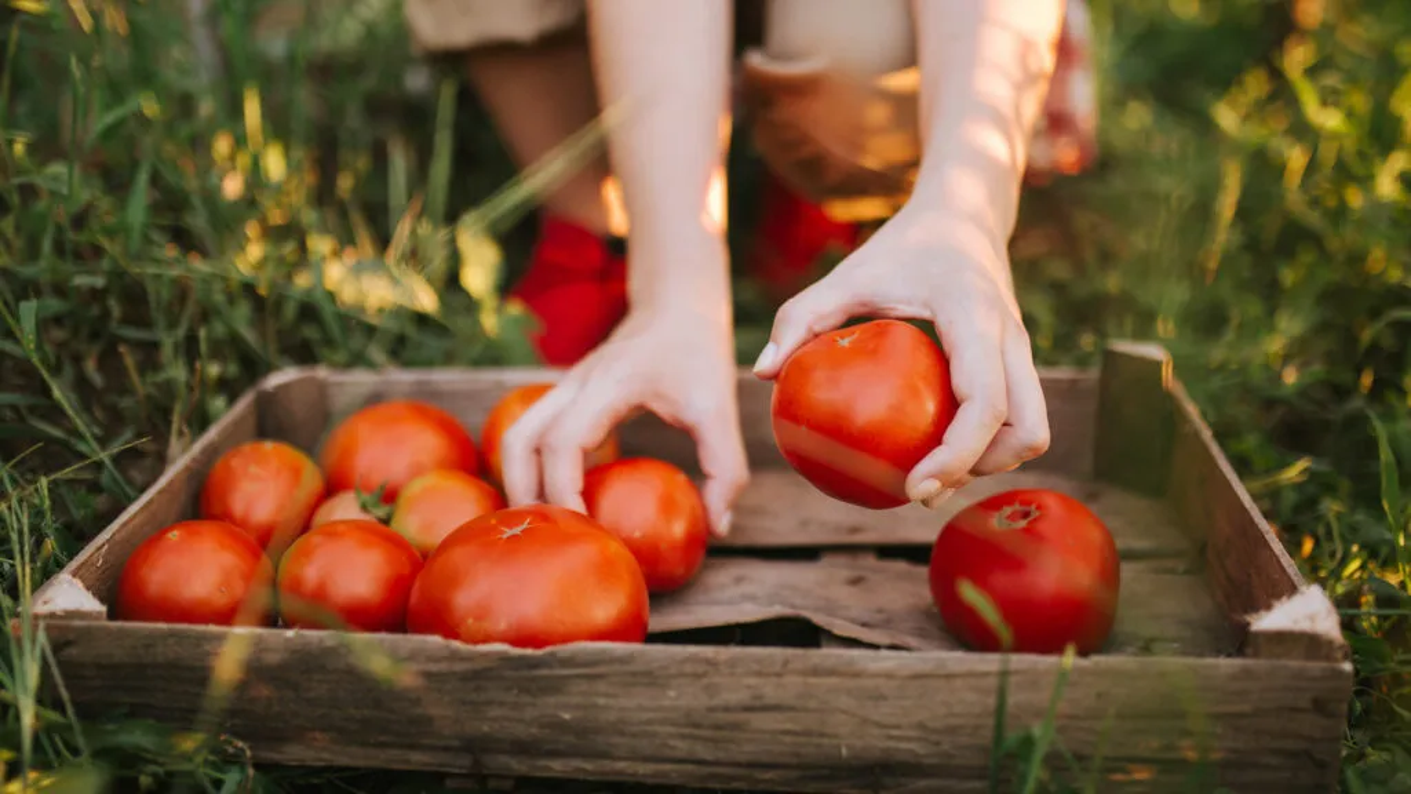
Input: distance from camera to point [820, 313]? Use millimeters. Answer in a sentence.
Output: The camera depth at point [820, 313] is 688 millimetres.
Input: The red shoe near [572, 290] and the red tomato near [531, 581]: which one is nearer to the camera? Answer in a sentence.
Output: Of the red tomato near [531, 581] and the red shoe near [572, 290], the one nearer the lens is the red tomato.
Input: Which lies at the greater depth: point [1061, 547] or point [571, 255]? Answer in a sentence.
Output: Seen from the camera, of point [1061, 547] and point [571, 255] the further one is point [571, 255].
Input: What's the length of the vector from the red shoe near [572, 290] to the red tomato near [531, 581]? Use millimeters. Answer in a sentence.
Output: In the real scene, the red shoe near [572, 290] and the red tomato near [531, 581] are separated by 416 millimetres, point to point.
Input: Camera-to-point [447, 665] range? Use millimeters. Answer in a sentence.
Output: Relative to the camera, point [447, 665] sits at a depth of 644 millimetres.
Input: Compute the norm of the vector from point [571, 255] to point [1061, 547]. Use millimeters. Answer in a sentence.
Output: A string stretched from point [571, 255] to point [1061, 547] would measure 468 millimetres.
